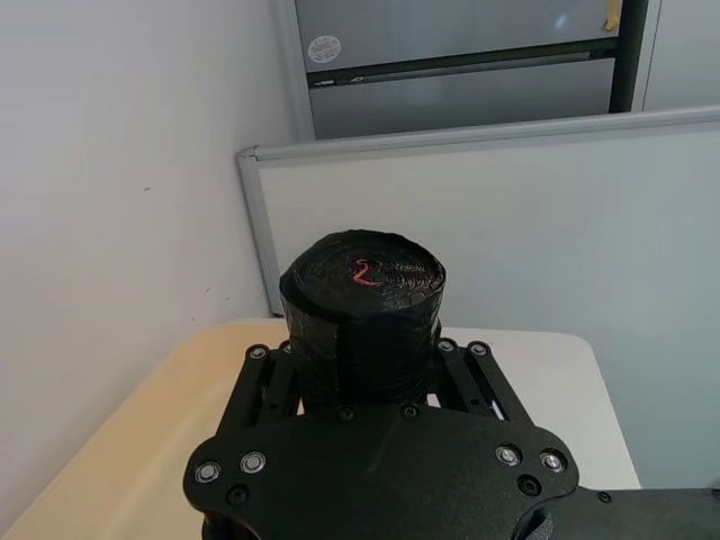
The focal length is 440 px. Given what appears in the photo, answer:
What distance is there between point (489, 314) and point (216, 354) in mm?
477

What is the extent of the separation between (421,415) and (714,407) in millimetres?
926

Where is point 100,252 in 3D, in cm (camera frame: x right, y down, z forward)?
(-26.0, -2.0, 44.2)

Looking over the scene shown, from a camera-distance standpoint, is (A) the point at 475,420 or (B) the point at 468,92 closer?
(A) the point at 475,420

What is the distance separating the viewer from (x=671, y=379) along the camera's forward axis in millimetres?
771

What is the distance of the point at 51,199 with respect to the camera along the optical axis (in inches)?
15.09

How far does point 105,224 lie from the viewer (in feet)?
1.459

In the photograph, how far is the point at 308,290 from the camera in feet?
0.404

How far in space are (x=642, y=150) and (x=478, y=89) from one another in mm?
497

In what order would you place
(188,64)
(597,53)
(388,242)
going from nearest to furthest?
1. (388,242)
2. (188,64)
3. (597,53)

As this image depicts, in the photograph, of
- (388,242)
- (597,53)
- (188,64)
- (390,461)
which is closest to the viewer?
(390,461)

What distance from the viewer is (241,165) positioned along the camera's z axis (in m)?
0.711

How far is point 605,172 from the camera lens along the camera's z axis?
65.4 cm

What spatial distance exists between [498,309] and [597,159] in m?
0.283

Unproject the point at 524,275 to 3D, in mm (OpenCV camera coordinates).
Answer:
(276, 5, 736)

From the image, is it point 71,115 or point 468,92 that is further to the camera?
point 468,92

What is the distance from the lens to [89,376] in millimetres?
438

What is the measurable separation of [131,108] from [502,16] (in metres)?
0.850

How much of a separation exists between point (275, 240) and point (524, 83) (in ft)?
2.293

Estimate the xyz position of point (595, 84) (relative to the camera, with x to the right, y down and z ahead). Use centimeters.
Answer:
(53.5, -42.3, 99.2)

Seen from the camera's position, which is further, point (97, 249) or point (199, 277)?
point (199, 277)

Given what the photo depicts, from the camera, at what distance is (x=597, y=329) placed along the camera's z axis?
2.477ft

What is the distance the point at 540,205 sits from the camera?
0.687 m
